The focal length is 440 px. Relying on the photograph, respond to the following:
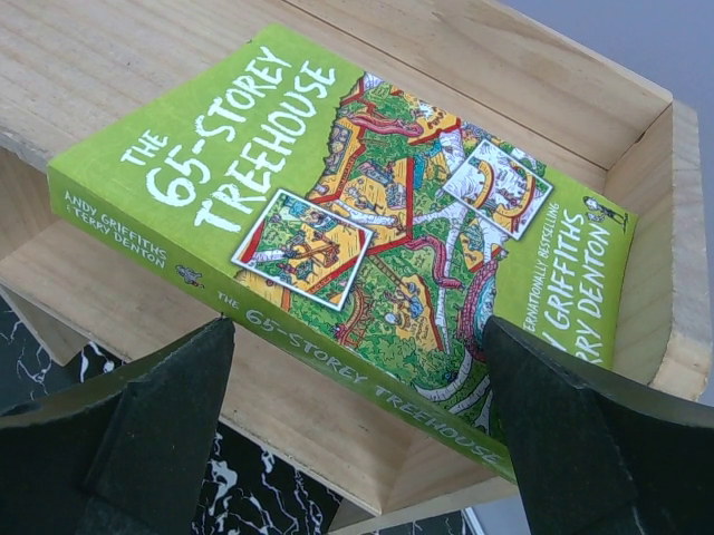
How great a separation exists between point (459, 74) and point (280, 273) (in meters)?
0.196

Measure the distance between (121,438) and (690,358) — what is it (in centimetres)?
15.4

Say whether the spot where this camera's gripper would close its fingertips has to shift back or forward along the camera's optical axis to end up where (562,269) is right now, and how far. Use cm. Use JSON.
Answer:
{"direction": "forward", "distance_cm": 2.2}

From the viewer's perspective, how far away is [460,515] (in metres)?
0.548

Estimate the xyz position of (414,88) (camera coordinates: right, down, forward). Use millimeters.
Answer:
(32, -113, 267)

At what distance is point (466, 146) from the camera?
19.1cm

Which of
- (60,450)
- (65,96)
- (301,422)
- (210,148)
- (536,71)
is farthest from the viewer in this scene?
(301,422)

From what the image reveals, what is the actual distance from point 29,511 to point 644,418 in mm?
91

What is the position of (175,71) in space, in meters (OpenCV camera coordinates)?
(-0.093, -0.101, 0.218)

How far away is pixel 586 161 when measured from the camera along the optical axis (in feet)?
0.865

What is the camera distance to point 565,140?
262 millimetres

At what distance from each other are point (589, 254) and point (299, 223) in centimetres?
11.9

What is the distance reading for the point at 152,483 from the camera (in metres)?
0.093

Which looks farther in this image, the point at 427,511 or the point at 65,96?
the point at 427,511

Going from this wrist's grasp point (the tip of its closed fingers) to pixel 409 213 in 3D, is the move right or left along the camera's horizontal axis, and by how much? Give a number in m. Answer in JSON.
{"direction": "right", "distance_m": 0.020}

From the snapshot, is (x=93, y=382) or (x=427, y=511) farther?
(x=427, y=511)

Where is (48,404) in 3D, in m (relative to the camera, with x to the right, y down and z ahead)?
(-0.058, 0.025, 0.081)

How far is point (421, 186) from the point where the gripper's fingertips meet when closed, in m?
0.064

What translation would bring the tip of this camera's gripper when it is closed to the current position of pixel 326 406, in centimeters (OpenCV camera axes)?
(-2.7, 9.2, 21.2)

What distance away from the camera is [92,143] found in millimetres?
142

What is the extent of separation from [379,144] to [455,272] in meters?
0.062

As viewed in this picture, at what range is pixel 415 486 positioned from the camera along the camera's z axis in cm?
29.0

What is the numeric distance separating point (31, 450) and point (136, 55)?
0.216 m

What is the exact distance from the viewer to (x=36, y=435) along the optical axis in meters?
0.061

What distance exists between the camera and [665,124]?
223 mm

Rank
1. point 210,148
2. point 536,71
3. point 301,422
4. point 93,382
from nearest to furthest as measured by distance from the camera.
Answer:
point 93,382, point 210,148, point 536,71, point 301,422

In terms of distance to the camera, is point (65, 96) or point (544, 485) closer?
point (544, 485)
